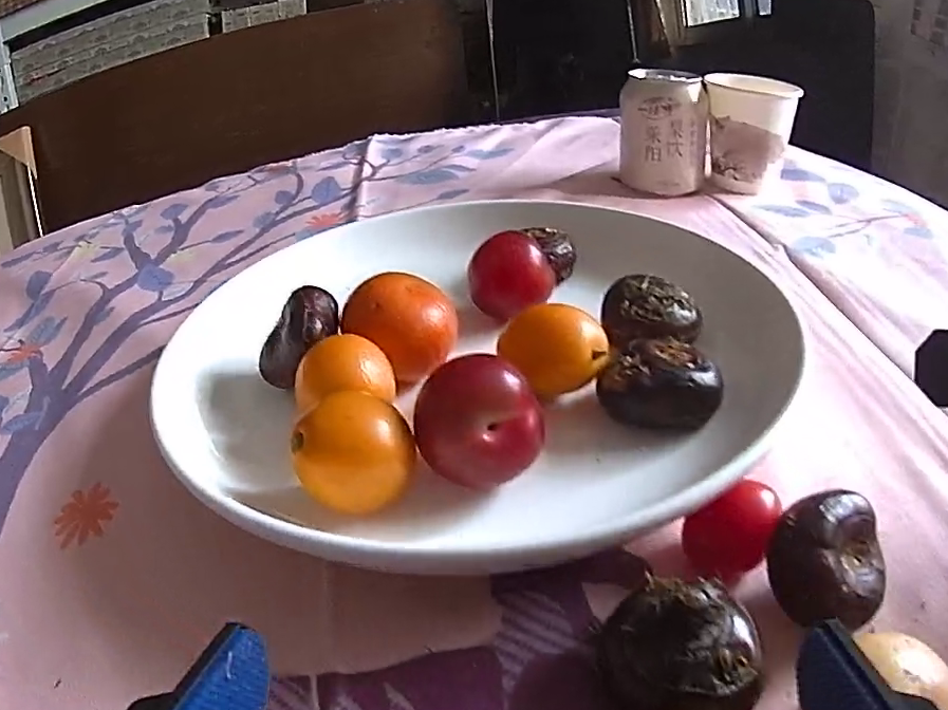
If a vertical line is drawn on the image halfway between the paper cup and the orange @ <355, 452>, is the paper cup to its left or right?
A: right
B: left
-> A
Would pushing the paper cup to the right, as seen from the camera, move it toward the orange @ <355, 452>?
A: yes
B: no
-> B
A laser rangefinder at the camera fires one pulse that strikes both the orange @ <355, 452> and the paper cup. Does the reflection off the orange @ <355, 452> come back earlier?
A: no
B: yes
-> B
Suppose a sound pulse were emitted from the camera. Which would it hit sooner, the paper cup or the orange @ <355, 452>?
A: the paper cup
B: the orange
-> B
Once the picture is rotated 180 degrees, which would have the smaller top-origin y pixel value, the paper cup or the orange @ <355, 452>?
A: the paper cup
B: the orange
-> B
